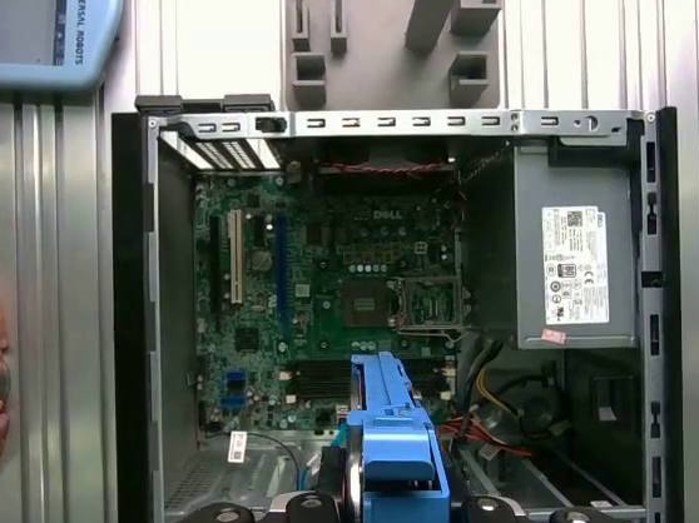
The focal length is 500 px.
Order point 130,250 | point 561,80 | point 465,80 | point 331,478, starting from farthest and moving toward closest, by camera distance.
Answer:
point 561,80 > point 465,80 > point 130,250 > point 331,478

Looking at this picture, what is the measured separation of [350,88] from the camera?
1.576 feet

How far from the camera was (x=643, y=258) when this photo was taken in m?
0.32

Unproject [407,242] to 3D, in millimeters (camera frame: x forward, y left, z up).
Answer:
(466, -55, 18)

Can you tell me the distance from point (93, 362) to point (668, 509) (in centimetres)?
48.8

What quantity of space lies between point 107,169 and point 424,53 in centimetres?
32.8

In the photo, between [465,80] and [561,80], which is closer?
[465,80]

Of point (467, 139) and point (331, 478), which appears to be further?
point (467, 139)

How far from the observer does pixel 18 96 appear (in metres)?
0.48

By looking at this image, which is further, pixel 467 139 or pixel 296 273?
pixel 296 273

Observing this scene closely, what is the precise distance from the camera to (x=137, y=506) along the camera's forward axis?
11.86 inches

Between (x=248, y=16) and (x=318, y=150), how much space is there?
0.791ft

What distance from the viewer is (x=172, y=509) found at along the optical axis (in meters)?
0.33

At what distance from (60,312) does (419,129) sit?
0.39 metres

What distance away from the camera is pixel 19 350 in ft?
1.56

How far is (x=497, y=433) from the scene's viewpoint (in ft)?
1.53

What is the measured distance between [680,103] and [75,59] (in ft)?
1.90

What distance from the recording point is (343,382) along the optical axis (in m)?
0.46

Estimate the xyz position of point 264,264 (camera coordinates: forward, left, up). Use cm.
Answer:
(45.8, 7.8, -0.3)

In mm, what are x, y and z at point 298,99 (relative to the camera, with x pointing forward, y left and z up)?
(470, 48, 152)

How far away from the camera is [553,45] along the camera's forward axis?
1.615 feet

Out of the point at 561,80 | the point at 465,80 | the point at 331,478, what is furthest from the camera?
the point at 561,80

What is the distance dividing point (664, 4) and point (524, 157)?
0.32 meters
